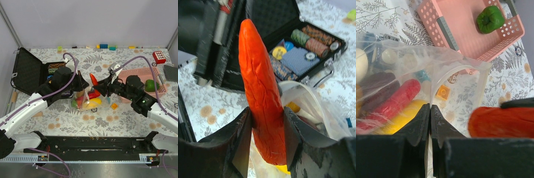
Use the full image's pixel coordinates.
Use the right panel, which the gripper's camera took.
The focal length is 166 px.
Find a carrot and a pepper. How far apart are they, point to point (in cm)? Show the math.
Carrot: at (530, 126), depth: about 11.8 cm
Pepper: at (490, 19), depth: about 47.6 cm
Offset in the image plane: about 24.4 cm
Depth offset = 47.6 - 11.8 = 35.8 cm
Distance = sqrt(offset in the image plane^2 + depth offset^2) = sqrt(24.4^2 + 35.8^2) = 43.3 cm
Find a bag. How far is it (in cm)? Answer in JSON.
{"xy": [384, 70], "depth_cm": 31.7}
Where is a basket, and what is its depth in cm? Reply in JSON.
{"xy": [430, 16], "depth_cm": 38.0}
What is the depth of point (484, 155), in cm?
3.1
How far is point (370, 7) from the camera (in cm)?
35.6
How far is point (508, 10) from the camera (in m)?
0.628
